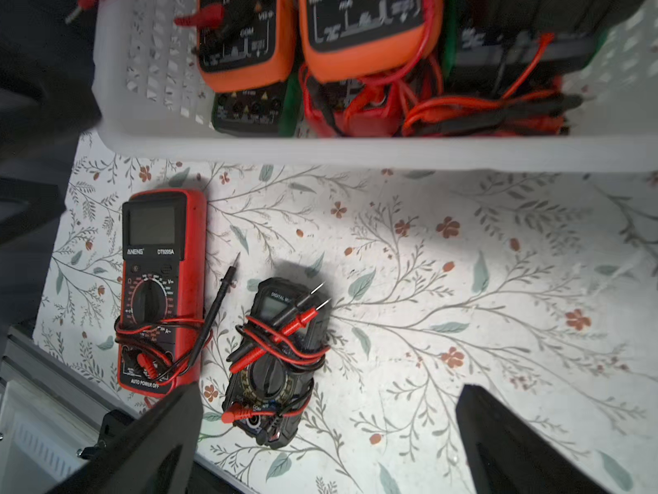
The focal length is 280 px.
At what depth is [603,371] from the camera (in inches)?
7.65

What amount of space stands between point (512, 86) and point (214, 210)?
275 mm

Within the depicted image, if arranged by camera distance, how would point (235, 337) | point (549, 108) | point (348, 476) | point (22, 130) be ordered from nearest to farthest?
point (22, 130) → point (549, 108) → point (348, 476) → point (235, 337)

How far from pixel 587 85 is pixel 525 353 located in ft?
0.632

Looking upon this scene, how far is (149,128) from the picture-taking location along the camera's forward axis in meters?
0.234

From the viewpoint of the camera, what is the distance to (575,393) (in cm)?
19.9

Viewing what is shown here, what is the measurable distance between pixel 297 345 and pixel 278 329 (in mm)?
20

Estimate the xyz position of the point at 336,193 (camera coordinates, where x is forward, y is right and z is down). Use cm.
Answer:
(25.9, 0.7, -4.7)

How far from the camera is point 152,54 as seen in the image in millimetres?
234

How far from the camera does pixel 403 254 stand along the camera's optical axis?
0.783 ft

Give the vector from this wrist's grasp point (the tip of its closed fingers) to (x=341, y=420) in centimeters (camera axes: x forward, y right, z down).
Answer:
(15.1, 0.9, 9.4)

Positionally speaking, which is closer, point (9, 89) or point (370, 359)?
point (9, 89)

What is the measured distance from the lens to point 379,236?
0.245 m

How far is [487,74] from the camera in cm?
16.5

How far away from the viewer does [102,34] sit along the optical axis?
20.8 centimetres

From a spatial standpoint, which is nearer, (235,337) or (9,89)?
(9,89)

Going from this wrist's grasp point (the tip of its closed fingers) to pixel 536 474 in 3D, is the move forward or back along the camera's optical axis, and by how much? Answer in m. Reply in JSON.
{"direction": "back", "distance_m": 0.035}

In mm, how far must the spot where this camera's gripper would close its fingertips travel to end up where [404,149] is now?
111

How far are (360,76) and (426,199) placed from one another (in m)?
0.110

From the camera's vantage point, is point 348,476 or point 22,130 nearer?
point 22,130

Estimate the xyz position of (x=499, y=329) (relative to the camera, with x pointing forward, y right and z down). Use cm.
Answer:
(21.5, 13.3, 6.0)

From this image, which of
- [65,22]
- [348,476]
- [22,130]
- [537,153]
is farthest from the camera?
[65,22]

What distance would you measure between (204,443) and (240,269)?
17.0 centimetres

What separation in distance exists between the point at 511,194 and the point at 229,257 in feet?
0.863

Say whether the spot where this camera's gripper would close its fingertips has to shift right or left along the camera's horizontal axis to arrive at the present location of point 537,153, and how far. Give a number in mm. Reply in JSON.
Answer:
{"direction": "right", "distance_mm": 93}

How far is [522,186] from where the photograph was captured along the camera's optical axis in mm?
214

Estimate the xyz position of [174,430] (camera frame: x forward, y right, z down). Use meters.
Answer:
(0.081, -0.045, 0.050)
